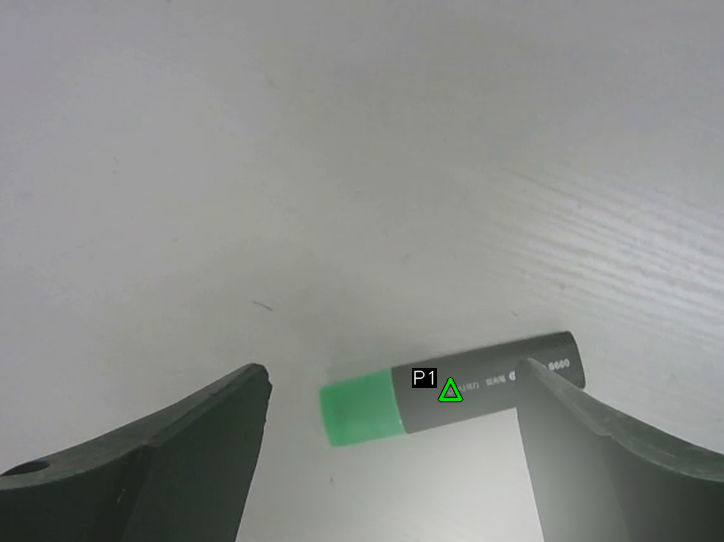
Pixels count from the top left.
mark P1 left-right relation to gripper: right
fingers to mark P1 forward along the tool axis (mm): 18
